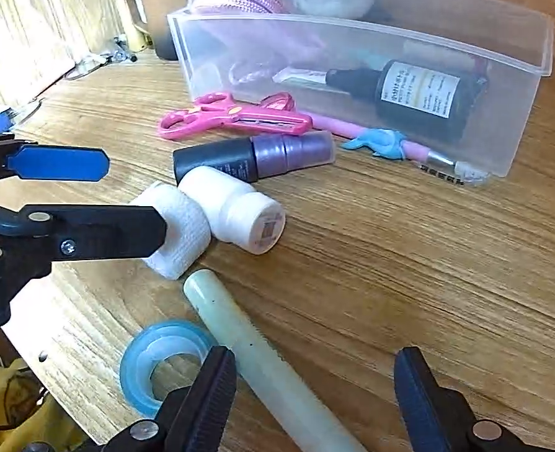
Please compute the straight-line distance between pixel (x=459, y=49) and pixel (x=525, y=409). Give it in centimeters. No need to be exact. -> About 16 cm.
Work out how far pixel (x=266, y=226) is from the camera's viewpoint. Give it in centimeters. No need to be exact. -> 17 cm or so.
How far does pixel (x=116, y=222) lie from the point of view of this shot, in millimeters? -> Its depth is about 122 mm.
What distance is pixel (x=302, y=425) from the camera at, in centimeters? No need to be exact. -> Pixel (x=302, y=425) sits about 11 cm away.
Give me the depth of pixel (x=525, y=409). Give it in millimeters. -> The camera is 107 mm from pixel (x=525, y=409).
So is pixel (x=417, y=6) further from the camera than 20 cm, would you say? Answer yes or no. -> Yes.
